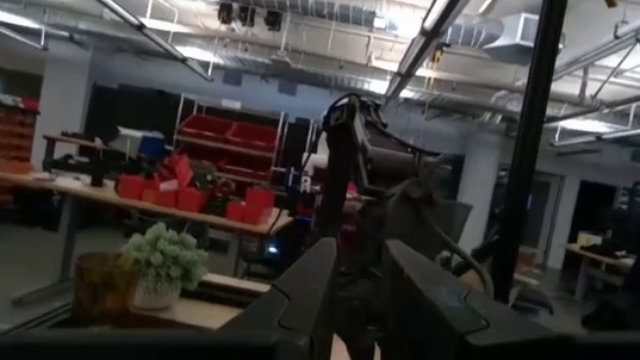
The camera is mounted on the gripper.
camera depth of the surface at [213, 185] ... 9 ft
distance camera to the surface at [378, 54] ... 16 ft
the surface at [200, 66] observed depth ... 17 ft
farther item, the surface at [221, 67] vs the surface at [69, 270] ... the surface at [221, 67]
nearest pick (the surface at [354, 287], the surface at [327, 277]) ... the surface at [327, 277]
